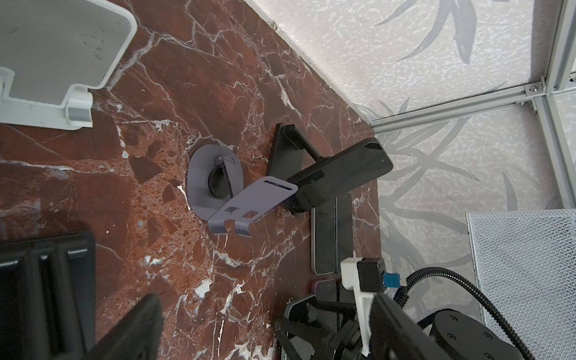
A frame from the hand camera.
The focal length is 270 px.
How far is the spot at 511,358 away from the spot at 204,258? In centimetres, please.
About 28.5 centimetres, straight-line.
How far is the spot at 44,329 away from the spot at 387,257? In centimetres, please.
About 76.7 centimetres, straight-line.
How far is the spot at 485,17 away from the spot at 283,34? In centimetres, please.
About 34.9 centimetres, straight-line.
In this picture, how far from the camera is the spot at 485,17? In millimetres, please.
About 476 millimetres from the camera.
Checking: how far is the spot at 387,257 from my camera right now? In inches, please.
It's roughly 30.9 inches from the lens.
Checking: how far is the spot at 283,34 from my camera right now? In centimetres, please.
I'd estimate 48.5 centimetres.
